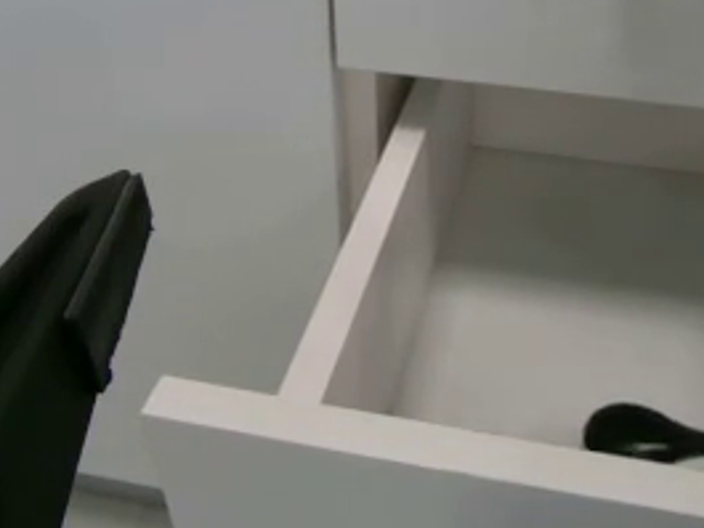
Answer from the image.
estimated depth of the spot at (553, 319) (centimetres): 55.6
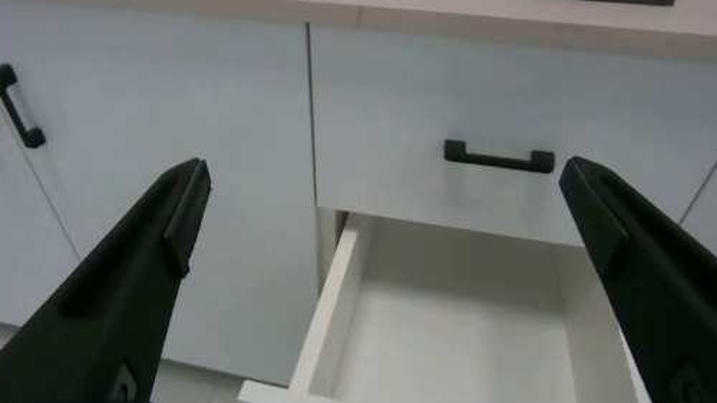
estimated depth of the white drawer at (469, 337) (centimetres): 62.2
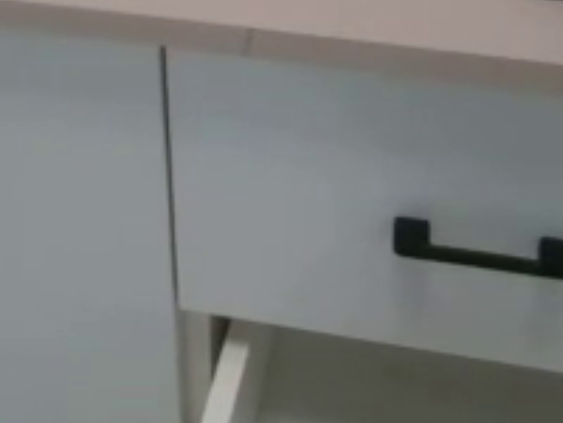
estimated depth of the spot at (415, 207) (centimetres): 53.4
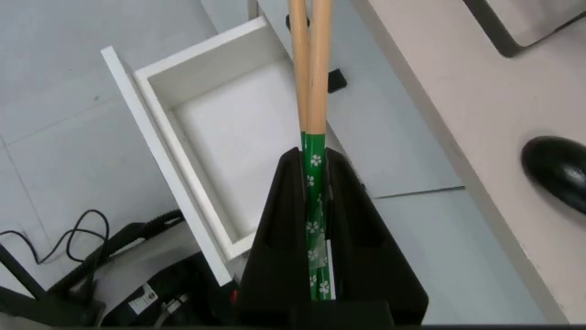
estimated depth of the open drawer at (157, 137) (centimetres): 41.3
